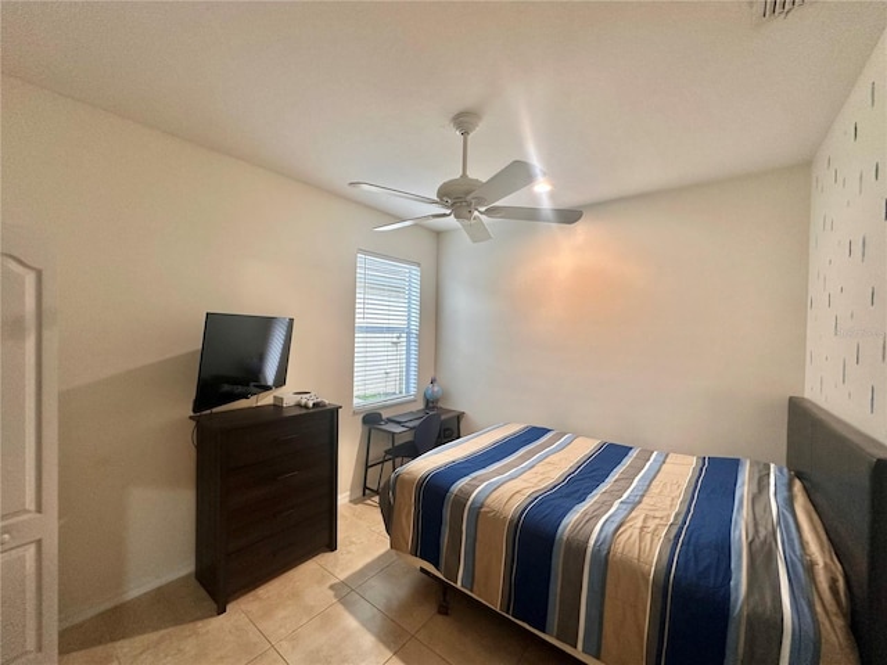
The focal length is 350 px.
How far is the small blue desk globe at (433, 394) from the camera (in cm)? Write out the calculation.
Endpoints: (433, 376), (433, 409)
Actual size ≈ 34.9 cm
Size in the image = 409 - 376 = 33 px
Depth = focal length × actual size / size in the image = 350 × 34.9 / 33 = 370.2 cm
